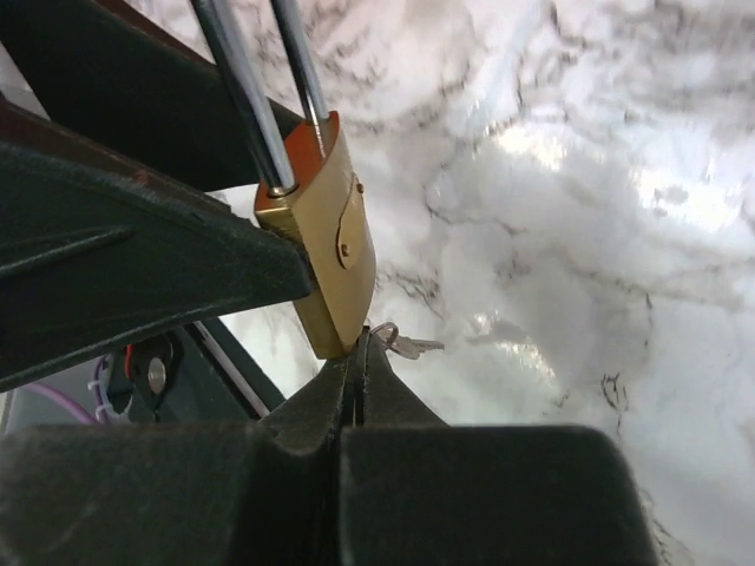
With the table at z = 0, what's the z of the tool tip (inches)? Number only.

3.0

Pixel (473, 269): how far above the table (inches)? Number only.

0.0

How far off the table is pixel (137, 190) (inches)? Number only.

6.0

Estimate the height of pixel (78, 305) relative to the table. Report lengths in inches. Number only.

6.1

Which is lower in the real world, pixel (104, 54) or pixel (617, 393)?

pixel (617, 393)

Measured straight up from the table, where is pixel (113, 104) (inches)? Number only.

5.4

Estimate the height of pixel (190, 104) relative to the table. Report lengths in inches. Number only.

4.8

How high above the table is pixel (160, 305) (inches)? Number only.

5.6

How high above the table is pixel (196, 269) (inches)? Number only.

5.5

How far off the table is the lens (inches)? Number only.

7.4

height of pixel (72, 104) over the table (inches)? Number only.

5.7

